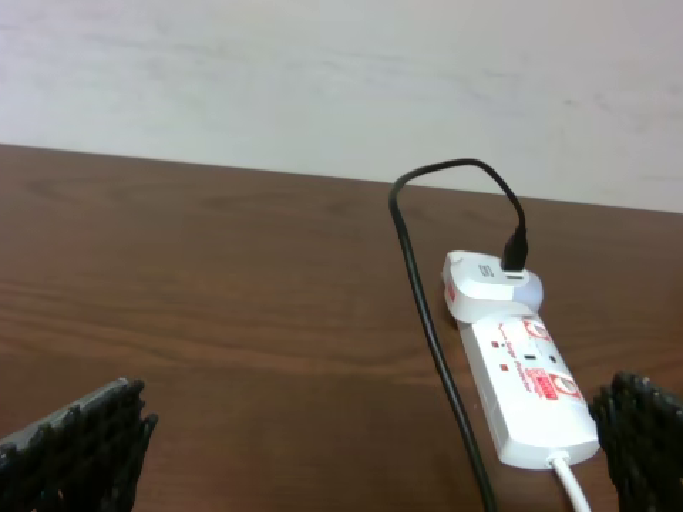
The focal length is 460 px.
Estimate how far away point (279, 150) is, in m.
0.594
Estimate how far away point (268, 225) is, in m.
0.481
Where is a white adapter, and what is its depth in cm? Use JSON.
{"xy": [534, 406], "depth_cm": 27.5}
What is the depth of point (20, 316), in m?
0.330
